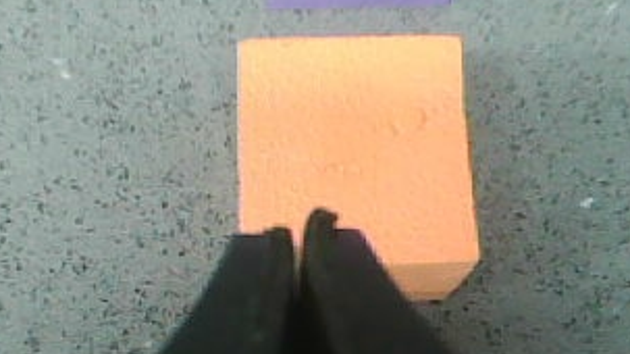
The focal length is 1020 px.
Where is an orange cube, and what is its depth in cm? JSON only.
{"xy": [350, 123], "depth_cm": 25.9}
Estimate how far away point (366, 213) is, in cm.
25.2
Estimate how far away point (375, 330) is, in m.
0.092
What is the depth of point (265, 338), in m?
0.092
